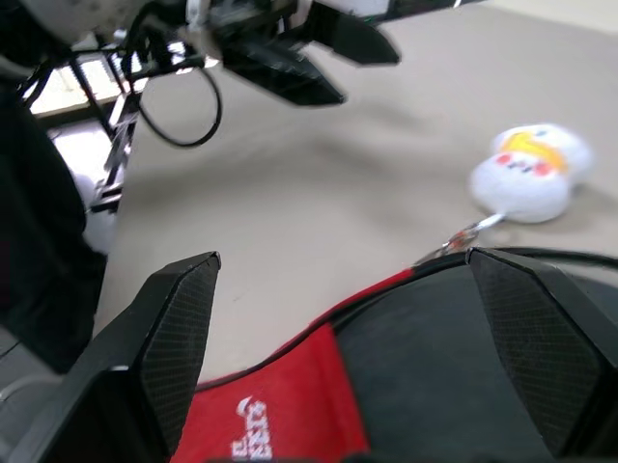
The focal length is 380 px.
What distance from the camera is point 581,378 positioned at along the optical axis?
0.203 feet

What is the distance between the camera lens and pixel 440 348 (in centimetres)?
17.2

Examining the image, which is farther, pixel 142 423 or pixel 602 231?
pixel 602 231

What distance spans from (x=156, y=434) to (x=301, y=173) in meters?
0.257

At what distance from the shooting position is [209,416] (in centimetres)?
15.9

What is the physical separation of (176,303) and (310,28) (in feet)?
0.808

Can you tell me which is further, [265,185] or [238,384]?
[265,185]

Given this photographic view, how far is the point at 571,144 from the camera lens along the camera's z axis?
23.2cm

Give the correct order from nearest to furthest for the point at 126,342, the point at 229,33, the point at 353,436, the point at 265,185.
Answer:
the point at 126,342, the point at 353,436, the point at 229,33, the point at 265,185

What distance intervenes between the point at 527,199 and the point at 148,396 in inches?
9.21

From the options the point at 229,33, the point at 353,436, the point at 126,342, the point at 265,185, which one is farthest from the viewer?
the point at 265,185

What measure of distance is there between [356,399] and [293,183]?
17.7 cm

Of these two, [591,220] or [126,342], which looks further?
[591,220]

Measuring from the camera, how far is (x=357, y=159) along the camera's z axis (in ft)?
1.008

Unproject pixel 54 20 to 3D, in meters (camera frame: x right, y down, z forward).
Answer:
(-0.164, -0.139, 0.248)

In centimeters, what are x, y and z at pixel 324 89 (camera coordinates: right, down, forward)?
(1.1, -7.5, 20.1)

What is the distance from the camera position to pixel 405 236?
0.782 feet

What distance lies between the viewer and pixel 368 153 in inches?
12.23

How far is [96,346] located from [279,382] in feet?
0.375

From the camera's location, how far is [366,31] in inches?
9.71

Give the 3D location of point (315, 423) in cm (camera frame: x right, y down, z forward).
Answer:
(0.5, 7.5, 14.7)

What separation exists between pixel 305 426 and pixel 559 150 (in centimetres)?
21.5

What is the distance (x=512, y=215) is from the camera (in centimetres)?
23.4
